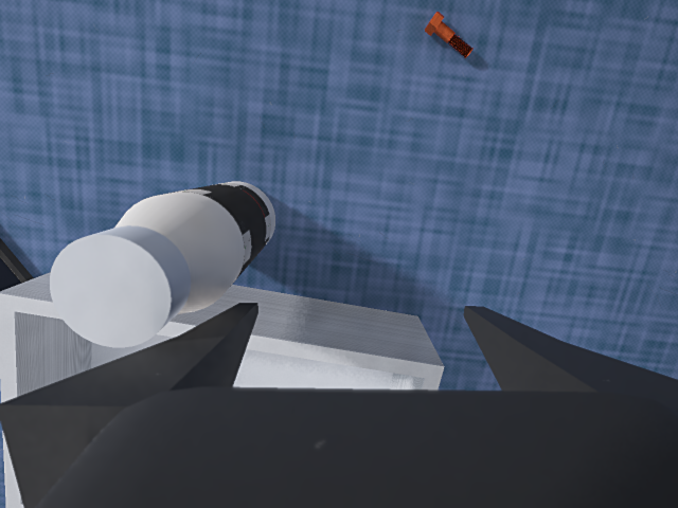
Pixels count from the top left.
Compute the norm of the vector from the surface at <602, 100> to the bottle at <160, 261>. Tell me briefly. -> Around 228 mm.
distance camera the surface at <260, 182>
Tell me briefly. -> It's 206 mm away.
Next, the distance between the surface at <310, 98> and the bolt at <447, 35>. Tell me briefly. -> About 74 mm, straight-line.
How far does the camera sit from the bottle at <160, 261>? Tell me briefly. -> Roughly 91 mm.
